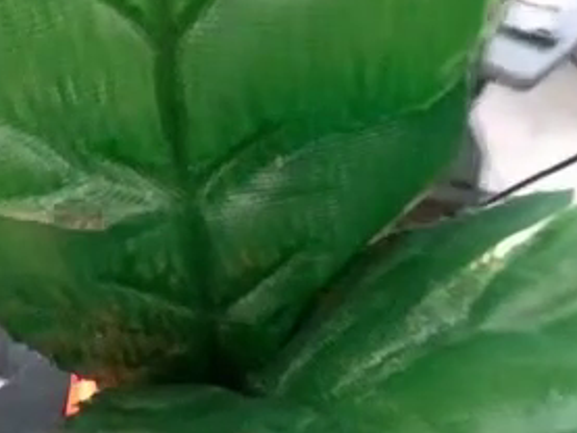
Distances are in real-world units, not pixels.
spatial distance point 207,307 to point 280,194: 0.6 inches
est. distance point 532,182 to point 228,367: 121.1 inches
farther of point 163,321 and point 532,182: point 532,182
